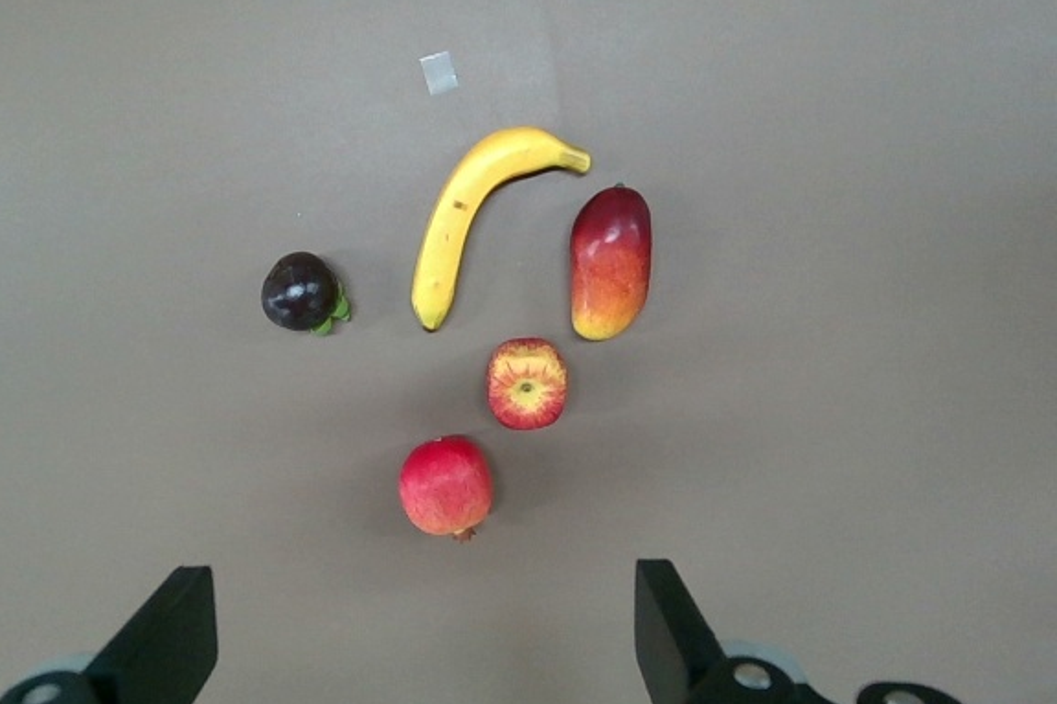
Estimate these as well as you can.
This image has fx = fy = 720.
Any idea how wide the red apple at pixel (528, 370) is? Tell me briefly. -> Around 0.062 m, I'd say.
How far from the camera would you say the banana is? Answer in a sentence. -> That's 0.548 m.
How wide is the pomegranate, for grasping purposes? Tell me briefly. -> Close to 0.073 m.
